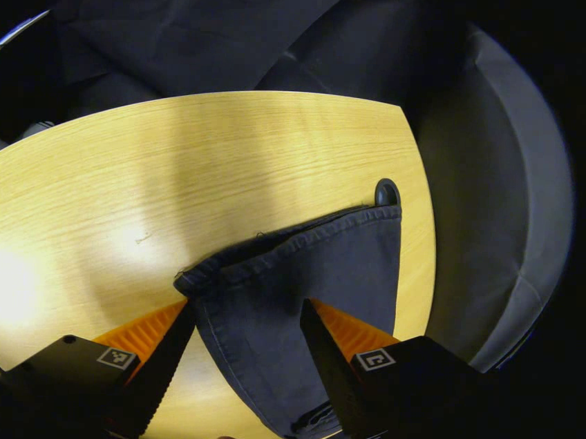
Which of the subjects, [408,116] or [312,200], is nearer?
[312,200]

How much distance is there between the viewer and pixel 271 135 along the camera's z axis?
0.19 metres

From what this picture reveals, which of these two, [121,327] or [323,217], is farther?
[323,217]

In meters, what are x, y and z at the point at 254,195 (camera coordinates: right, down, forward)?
(-0.032, -0.023, 0.181)

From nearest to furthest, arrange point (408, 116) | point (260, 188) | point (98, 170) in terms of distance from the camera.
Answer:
1. point (98, 170)
2. point (260, 188)
3. point (408, 116)

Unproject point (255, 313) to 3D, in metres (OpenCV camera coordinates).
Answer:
(-0.027, 0.085, 0.159)

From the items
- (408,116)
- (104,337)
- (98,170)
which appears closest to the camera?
(104,337)

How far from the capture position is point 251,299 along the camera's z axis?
0.520 ft

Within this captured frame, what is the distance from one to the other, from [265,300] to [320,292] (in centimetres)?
5.6

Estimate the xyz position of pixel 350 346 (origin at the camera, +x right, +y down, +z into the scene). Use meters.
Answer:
(0.031, 0.070, 0.091)

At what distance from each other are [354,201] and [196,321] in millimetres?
206

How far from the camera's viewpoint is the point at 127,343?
67 millimetres

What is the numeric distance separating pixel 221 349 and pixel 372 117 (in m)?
0.36

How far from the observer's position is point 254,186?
181 millimetres

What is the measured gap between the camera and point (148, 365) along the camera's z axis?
5.9 cm

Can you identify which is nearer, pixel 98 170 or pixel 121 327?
pixel 121 327

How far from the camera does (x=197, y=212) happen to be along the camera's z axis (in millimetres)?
156

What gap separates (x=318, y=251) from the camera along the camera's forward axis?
194mm

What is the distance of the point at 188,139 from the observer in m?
0.15

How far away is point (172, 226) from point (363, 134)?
10.03 inches

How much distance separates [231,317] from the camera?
150 millimetres

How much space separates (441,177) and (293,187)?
29.4cm

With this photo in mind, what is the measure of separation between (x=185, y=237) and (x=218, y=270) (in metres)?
0.04
